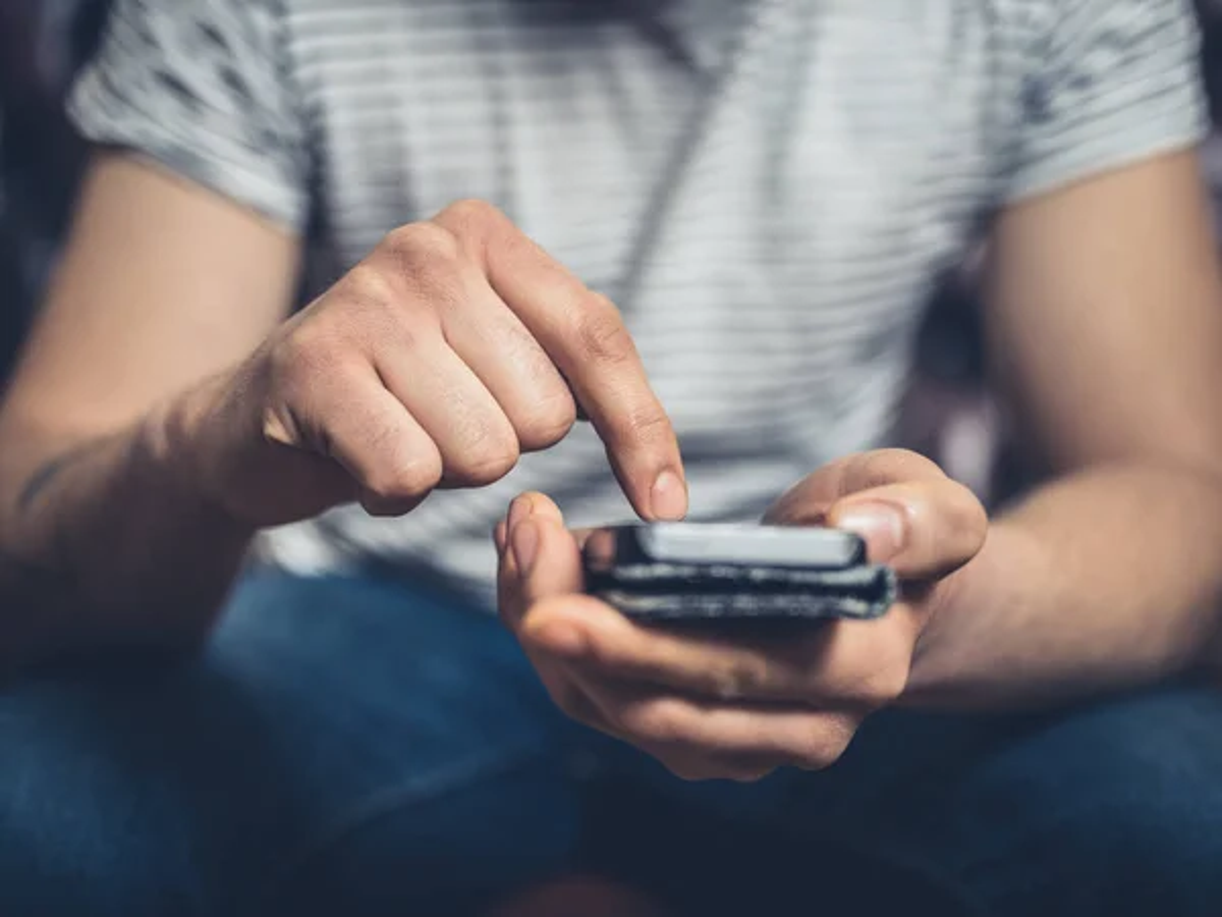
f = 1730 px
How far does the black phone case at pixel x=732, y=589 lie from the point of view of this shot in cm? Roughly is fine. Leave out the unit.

44

